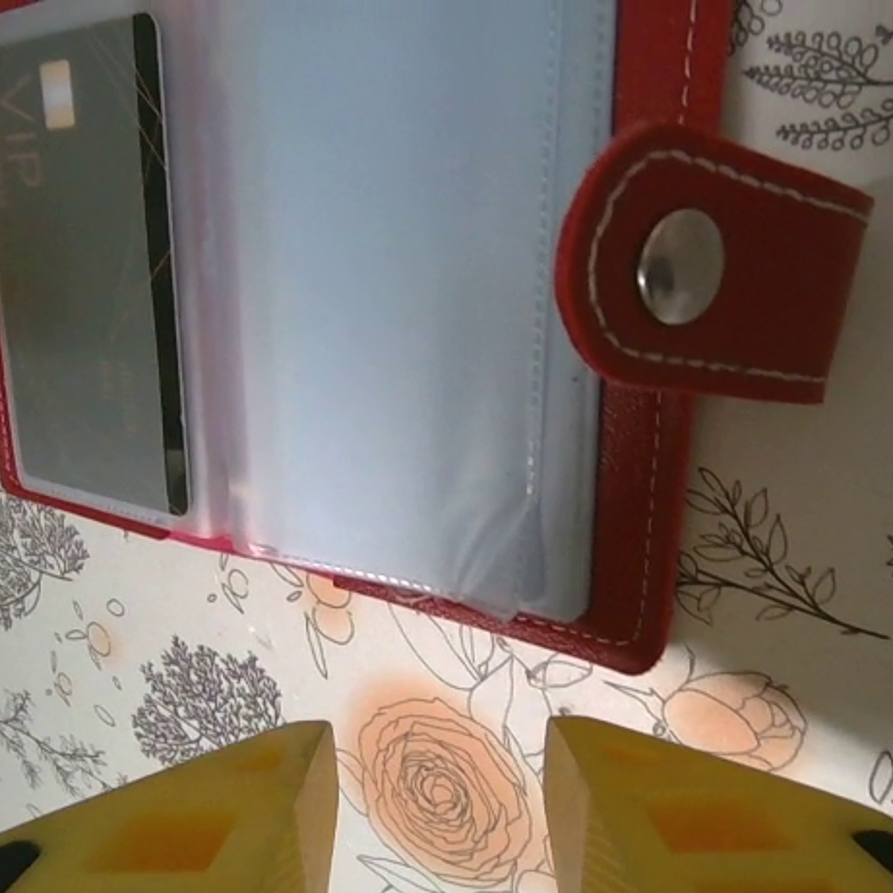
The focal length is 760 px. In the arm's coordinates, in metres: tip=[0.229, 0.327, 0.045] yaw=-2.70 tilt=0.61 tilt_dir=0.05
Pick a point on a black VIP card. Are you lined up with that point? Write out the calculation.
Black VIP card: pixel (70, 101)
Spot straight below the gripper: (542, 657)
Offset right in the picture ~ -0.088 m
Offset up in the picture ~ 0.090 m
Picture right, in the arm's axes = (cos(yaw), sin(yaw)) = (cos(-2.70), sin(-2.70)) = (-0.904, -0.427)
Picture up, in the arm's axes = (-sin(yaw), cos(yaw)) = (0.427, -0.904)
Move = offset right * picture right + offset up * picture up = -0.088 * (-0.904, -0.427) + 0.090 * (0.427, -0.904) = (0.118, -0.044) m
New position = tip + move = (0.229, 0.327) + (0.118, -0.044) = (0.347, 0.283) m
Distance to move = sqrt(0.118**2 + (-0.044)**2) = 0.126 m
Lined up (within 0.02 m)? 0.126 >= 0.02, so no
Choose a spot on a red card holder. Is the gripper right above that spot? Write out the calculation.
Red card holder: pixel (789, 223)
Spot straight below the gripper: (542, 657)
Offset right in the picture ~ 0.033 m
Offset up in the picture ~ 0.061 m
Picture right, in the arm's axes = (cos(yaw), sin(yaw)) = (cos(-2.70), sin(-2.70)) = (-0.904, -0.427)
Picture up, in the arm's axes = (-sin(yaw), cos(yaw)) = (0.427, -0.904)
Move = offset right * picture right + offset up * picture up = 0.033 * (-0.904, -0.427) + 0.061 * (0.427, -0.904) = (-0.004, -0.069) m
New position = tip + move = (0.229, 0.327) + (-0.004, -0.069) = (0.225, 0.258) m
Distance to move = sqrt((-0.004)**2 + (-0.069)**2) = 0.069 m
Lined up (within 0.02 m)? 0.069 >= 0.02, so no
